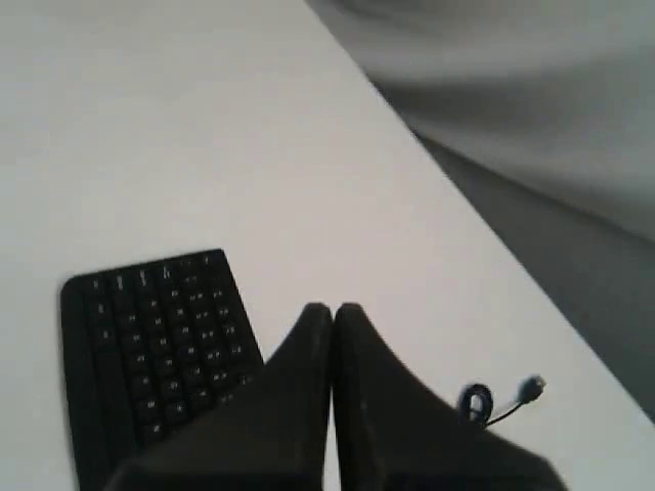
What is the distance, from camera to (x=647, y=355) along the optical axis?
0.728m

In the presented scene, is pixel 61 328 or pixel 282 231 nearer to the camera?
pixel 61 328

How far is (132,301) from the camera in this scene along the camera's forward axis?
0.432 metres

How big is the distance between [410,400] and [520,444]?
0.461m

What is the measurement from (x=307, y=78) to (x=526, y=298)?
43.6cm

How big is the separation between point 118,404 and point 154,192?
22.9 centimetres

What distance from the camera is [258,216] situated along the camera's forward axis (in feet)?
1.803

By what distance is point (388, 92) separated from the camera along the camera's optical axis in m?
1.037

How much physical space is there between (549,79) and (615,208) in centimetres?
21.0

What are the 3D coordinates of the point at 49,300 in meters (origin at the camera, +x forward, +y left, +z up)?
(0.433, 0.235, -0.063)

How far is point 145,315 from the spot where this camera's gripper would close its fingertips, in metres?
0.347

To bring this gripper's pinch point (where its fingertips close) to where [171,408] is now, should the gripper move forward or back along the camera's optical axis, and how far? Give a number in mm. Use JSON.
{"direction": "forward", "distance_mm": 266}

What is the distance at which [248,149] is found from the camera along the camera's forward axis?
0.617 meters

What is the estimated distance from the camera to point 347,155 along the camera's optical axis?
0.663 meters

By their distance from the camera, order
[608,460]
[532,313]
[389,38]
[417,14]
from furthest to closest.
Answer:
1. [389,38]
2. [417,14]
3. [532,313]
4. [608,460]

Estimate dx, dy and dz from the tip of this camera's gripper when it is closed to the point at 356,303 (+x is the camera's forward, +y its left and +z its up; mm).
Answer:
(391, -29, -45)

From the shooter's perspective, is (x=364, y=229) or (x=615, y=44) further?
(x=615, y=44)

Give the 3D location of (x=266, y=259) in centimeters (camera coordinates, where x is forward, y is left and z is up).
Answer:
(51.4, 6.1, -3.4)

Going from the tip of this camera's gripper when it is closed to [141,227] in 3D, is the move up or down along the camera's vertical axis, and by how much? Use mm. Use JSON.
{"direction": "up", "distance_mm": 32}

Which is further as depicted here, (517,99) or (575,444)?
(517,99)

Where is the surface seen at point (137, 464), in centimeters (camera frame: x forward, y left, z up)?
(5.3, 2.0, -2.5)

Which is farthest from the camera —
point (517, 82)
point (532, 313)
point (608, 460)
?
point (517, 82)

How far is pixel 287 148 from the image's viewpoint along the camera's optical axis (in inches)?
25.16

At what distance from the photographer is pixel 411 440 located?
6.0 cm

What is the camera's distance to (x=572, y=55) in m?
0.712

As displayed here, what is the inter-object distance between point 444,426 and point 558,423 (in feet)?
1.645

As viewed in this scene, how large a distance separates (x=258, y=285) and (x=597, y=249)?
54.2 cm
